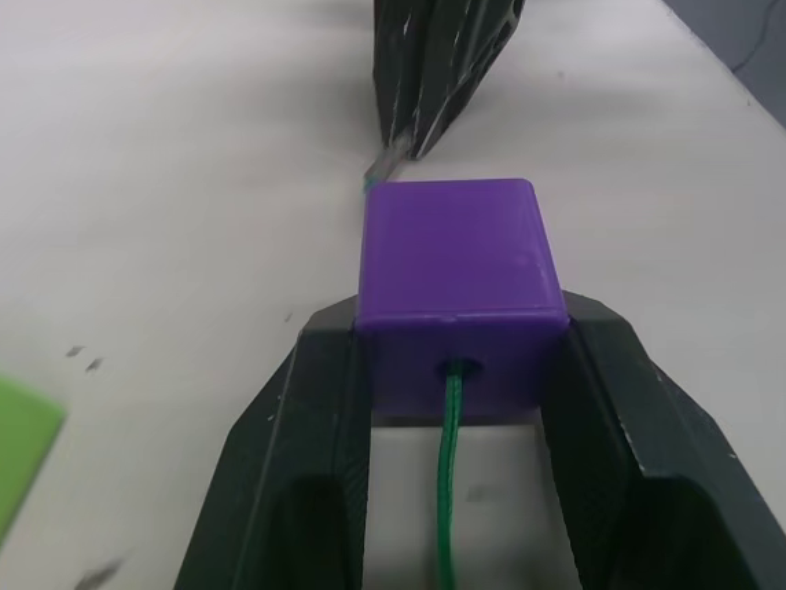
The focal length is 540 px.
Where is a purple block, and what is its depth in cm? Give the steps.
Position in the image: (461, 267)
Opposite edges: (358, 305), (564, 299)
Size in pixels = √((564 - 358)² + (305 - 299)²) = 206 px
True size ≈ 2.9 cm
Distance = focal length · true size / size in pixels = 540 · 2.9 / 206 = 7.6 cm
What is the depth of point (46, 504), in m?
0.09
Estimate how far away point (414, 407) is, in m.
0.09
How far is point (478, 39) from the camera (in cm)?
12.4
